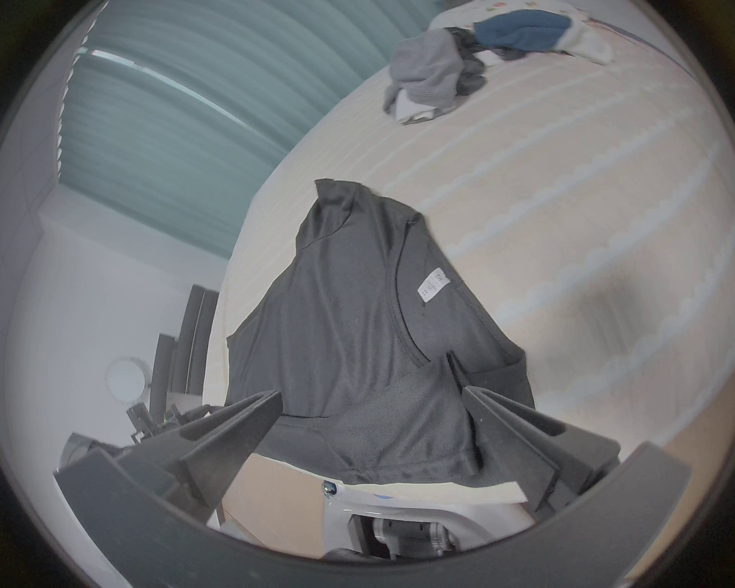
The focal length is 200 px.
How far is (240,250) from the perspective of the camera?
2.909 ft

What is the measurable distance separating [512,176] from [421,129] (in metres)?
0.209

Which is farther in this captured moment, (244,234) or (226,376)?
(244,234)

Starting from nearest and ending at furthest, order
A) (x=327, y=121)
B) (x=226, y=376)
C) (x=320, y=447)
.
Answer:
(x=320, y=447), (x=226, y=376), (x=327, y=121)

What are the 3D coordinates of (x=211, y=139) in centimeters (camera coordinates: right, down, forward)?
(-120.8, -119.2, 102.0)

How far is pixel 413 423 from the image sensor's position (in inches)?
5.86

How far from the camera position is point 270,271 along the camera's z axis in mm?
468

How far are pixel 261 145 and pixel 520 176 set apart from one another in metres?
1.726

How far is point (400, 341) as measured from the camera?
0.619ft

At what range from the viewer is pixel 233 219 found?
1751 mm

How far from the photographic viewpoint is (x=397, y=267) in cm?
22.2

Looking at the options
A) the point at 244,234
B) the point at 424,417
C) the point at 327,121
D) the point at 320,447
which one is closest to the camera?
the point at 424,417

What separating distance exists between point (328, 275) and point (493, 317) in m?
0.223

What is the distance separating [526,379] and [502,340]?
3.5 centimetres

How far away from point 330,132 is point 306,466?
0.962 meters

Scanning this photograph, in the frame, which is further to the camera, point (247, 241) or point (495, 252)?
point (247, 241)

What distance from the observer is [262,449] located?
283mm

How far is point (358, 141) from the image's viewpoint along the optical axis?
415mm

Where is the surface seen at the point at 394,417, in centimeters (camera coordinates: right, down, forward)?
(2.5, 11.1, 16.1)

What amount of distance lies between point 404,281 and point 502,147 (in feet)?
0.677

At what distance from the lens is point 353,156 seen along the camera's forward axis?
15.50 inches

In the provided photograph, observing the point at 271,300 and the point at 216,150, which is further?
the point at 216,150

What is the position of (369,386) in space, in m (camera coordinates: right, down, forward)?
(0.002, 0.095, 0.191)
